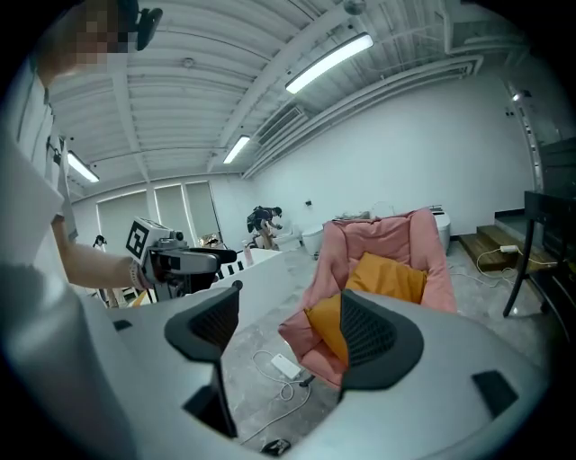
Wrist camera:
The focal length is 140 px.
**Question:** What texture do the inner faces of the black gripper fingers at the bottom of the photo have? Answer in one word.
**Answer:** Ridged

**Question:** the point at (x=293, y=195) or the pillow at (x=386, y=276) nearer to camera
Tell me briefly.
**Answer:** The pillow at (x=386, y=276) is in front.

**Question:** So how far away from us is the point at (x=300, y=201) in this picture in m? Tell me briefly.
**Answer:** I'd estimate 3.39 meters.

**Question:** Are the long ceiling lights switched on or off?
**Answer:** The long ceiling lights are switched on.

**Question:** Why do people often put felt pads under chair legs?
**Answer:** Felt pads help keep the chair legs from scratching the floor.

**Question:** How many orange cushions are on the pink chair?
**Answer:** There is one orange cushion on the pink chair.

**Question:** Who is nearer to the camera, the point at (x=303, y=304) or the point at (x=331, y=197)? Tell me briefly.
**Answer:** Pretty sure it's the point at (x=303, y=304).

